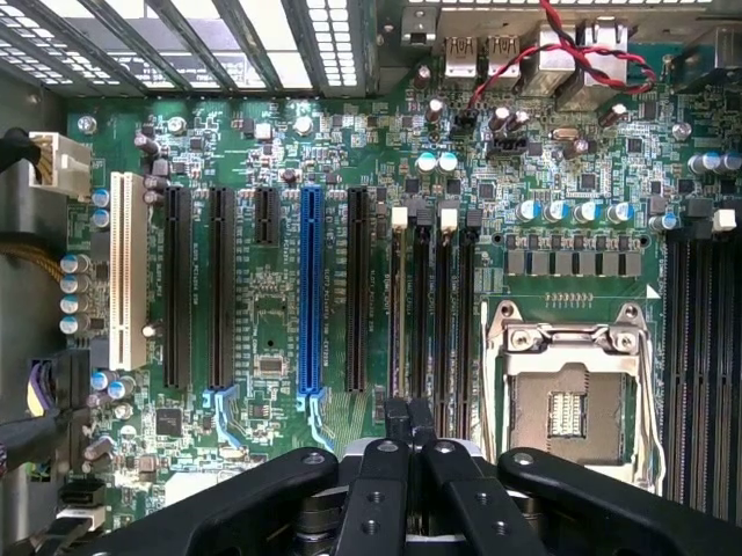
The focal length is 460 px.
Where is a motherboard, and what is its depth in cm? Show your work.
Pixel: (295, 263)
Edges: (63, 306), (673, 267)
Size in the image = sqrt((673 - 63)^2 + (306 - 267)^2) = 611 px
Physical size: about 27.2 cm
Distance from the camera = focal length * physical size / size in the image = 460 * 27.2 / 611 = 20.5 cm
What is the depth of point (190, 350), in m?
0.206
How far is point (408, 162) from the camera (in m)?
0.206
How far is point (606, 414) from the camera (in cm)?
20.3
